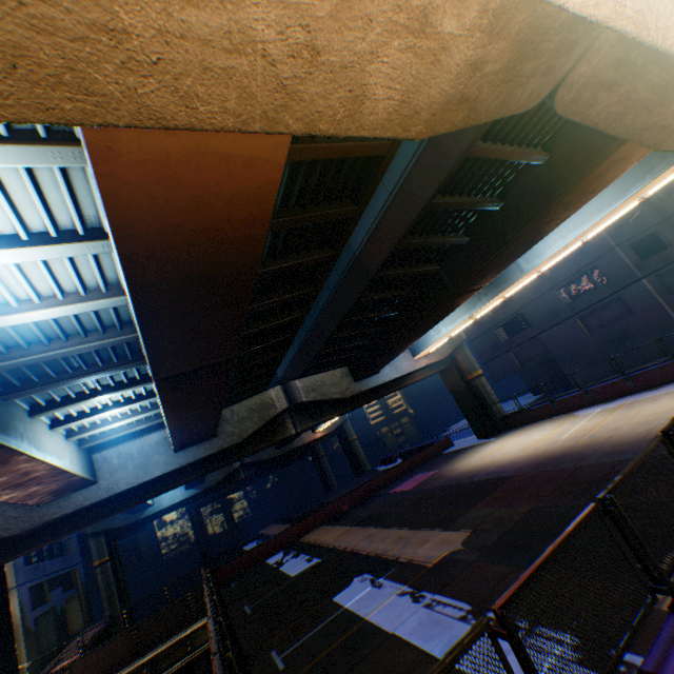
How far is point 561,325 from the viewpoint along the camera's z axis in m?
30.7

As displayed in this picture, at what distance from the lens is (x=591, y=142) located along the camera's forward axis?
29.1 feet

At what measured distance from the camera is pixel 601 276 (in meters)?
27.8

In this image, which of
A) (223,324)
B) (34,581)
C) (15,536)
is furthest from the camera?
(34,581)

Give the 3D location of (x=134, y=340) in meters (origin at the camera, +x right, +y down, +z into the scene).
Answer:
(-5.26, 0.10, 8.74)

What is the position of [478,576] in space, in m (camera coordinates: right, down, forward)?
(3.54, 5.98, 8.41)

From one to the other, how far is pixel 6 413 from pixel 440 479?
1998cm

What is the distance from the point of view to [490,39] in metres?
3.12

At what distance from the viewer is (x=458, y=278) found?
1343 cm

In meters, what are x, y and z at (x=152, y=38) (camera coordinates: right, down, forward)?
(-1.11, -1.79, 2.02)

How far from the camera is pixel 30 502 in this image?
14297mm

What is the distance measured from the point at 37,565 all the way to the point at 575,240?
4237cm

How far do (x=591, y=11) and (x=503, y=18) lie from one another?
2.56 feet

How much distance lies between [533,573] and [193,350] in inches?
287

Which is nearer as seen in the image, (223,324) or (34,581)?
(223,324)

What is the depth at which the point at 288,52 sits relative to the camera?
2.41m

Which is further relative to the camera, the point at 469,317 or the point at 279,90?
the point at 469,317

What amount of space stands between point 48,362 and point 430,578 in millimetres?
11752

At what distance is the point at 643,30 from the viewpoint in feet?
9.49

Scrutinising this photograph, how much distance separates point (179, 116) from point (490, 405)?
1106 inches

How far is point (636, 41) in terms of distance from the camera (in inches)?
117

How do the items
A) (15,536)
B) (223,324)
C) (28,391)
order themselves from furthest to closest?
(15,536)
(28,391)
(223,324)

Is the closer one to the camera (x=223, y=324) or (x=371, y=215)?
(x=223, y=324)
